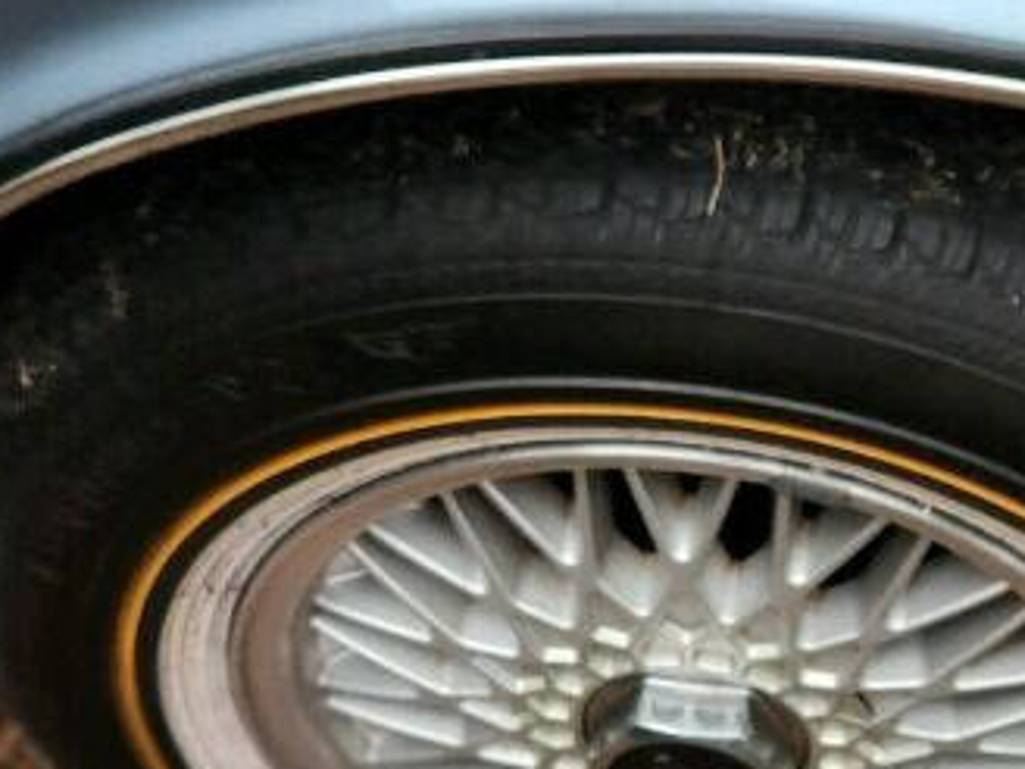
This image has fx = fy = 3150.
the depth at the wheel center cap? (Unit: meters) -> 1.27 meters
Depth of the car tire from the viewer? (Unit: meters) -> 1.23 meters
